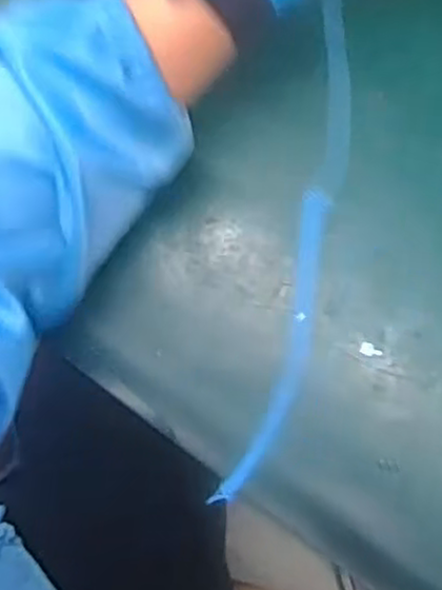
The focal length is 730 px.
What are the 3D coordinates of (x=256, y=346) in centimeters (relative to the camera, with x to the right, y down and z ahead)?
(2.0, 2.7, 40.7)

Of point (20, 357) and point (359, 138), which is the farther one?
point (359, 138)

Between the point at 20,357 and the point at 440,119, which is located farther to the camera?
the point at 440,119

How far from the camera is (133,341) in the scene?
415 mm

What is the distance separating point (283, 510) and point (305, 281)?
12.1 cm

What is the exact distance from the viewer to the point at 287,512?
394mm

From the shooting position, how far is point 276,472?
0.394 metres

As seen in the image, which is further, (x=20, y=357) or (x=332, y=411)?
(x=332, y=411)

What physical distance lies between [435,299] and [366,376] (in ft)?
0.190

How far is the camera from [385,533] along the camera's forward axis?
1.287 ft

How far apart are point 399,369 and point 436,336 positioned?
28 millimetres

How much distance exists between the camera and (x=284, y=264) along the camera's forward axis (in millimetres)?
404

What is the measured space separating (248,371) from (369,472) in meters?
0.084

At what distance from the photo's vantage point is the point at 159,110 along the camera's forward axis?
1.094ft

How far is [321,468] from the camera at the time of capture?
15.54 inches

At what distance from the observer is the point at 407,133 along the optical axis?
41.1cm

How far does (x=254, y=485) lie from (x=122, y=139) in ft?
0.629

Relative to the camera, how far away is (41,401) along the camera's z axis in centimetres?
60.4

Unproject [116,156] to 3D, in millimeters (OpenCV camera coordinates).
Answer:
(-48, -64, 334)

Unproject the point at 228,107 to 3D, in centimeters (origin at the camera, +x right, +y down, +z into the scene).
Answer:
(0.5, -10.5, 40.1)

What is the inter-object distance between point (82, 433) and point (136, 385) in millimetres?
222
